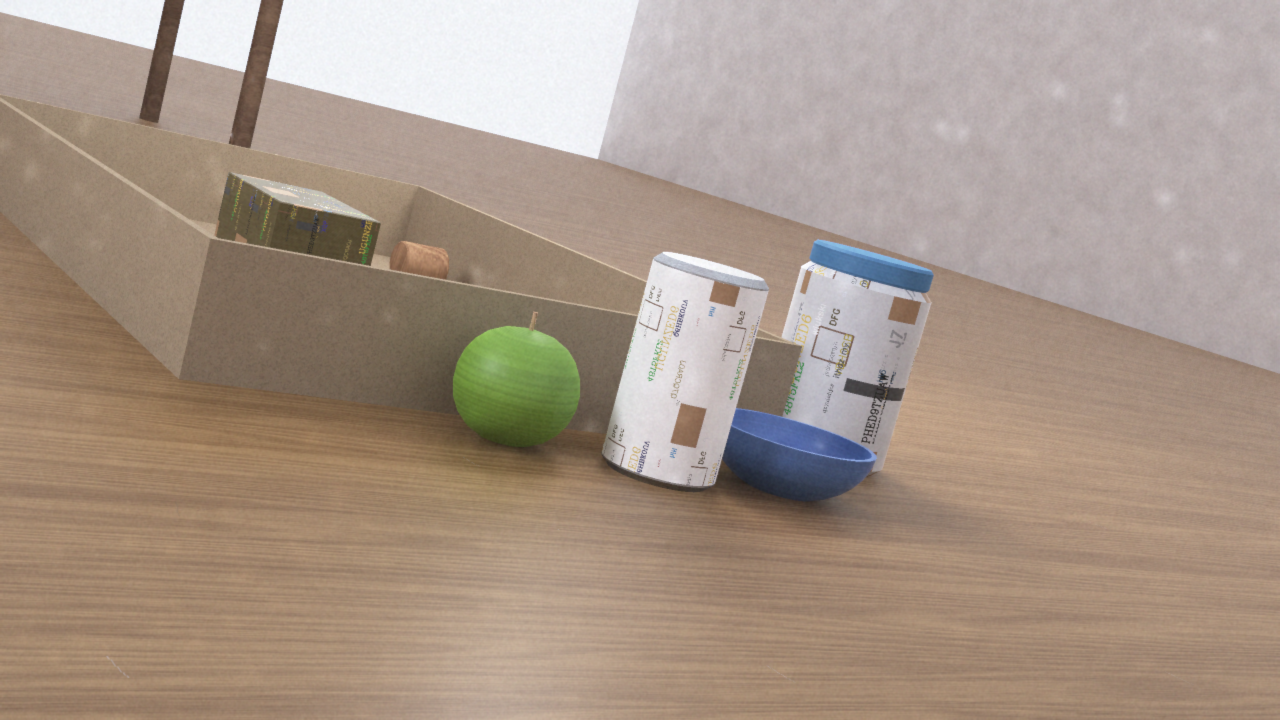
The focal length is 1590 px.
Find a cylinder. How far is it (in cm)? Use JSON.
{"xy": [420, 260], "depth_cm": 134.6}
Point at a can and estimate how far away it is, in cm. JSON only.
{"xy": [684, 372], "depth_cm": 85.2}
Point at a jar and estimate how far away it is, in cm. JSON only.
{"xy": [855, 342], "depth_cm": 102.1}
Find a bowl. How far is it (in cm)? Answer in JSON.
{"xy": [790, 463], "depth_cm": 89.3}
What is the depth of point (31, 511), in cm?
56.4
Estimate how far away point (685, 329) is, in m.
0.849
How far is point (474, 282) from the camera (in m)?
1.395
